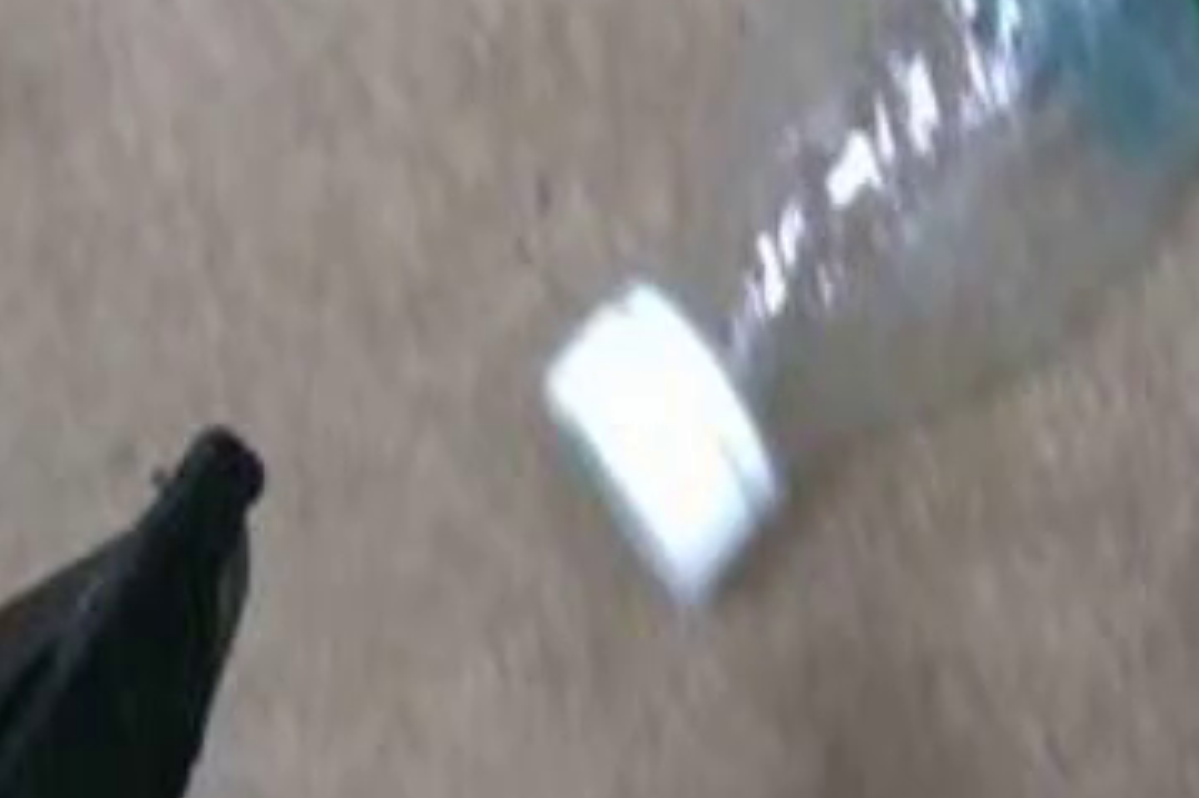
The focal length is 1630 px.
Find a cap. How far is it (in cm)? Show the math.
Pixel: (659, 442)
Edges: (598, 486), (741, 394)
Apparent span = sqrt((741 - 598)^2 + (486 - 394)^2) = 170 px
Actual span: about 2.1 cm
Depth = focal length * actual span / apparent span = 1630 * 2.1 / 170 = 20.1 cm
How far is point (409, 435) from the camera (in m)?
0.257
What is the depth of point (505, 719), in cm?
23.7
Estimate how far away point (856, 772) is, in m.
0.227
